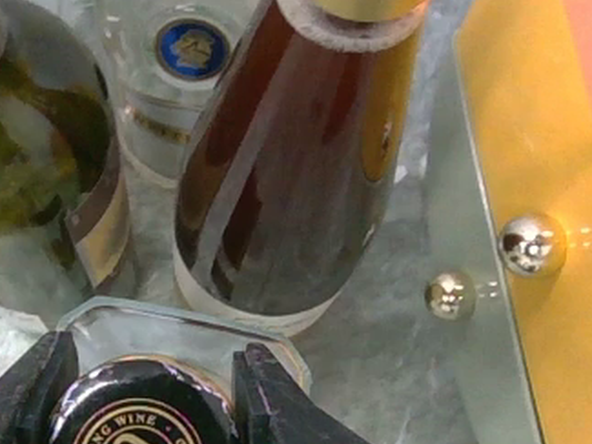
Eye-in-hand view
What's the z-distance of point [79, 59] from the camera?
21.9 centimeters
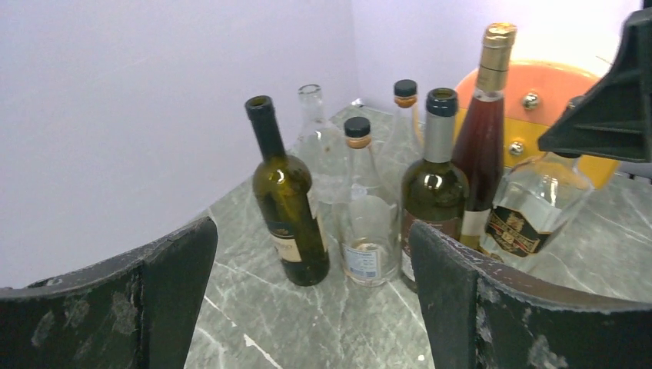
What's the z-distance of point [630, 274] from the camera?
44.7 centimeters
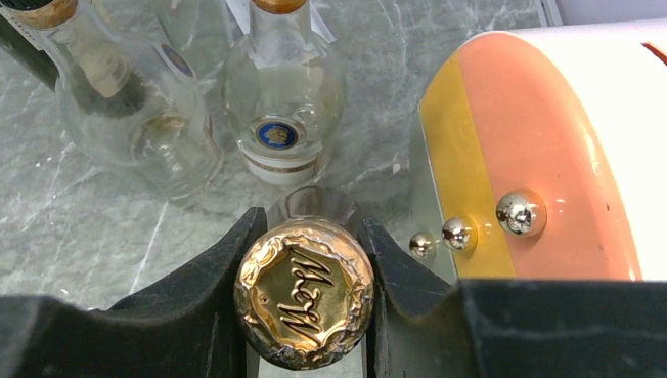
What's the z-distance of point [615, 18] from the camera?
45.5 centimeters
